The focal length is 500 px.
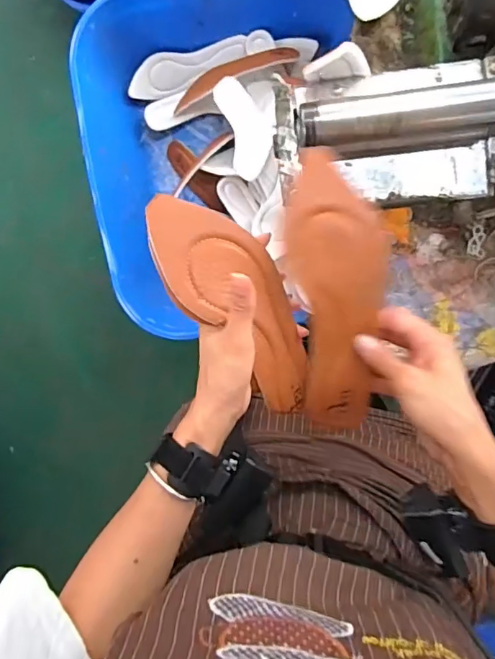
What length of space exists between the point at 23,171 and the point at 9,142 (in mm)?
88

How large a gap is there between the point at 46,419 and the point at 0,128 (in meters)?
0.853

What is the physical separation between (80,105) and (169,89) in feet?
0.610

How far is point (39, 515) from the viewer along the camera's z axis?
1.480m

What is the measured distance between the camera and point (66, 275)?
144.1 centimetres

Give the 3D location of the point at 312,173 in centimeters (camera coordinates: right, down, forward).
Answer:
(5.0, -12.2, 38.4)

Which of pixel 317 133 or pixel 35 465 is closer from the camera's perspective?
pixel 317 133

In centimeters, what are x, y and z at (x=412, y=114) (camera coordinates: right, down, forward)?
(13.3, -17.4, 40.1)

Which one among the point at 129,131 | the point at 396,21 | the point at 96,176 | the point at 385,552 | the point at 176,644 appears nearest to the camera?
the point at 176,644

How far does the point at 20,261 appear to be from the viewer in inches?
56.35

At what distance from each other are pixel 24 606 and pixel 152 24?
852 millimetres

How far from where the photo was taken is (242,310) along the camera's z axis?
1.194 feet

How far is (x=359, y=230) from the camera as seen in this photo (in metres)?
0.389

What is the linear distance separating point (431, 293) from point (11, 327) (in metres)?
1.215

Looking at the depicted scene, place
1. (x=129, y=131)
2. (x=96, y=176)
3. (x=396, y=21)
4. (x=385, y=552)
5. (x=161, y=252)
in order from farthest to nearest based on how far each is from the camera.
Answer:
(x=129, y=131)
(x=96, y=176)
(x=396, y=21)
(x=385, y=552)
(x=161, y=252)

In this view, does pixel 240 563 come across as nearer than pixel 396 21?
Yes

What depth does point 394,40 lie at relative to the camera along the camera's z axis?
0.637 meters

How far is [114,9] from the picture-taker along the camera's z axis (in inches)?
30.25

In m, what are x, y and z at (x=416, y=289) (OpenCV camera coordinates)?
(0.224, -0.054, 0.671)

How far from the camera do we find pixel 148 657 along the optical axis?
0.878 ft

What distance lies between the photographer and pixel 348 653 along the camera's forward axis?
280mm

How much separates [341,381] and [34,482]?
1.322 meters

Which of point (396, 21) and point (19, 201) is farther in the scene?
point (19, 201)
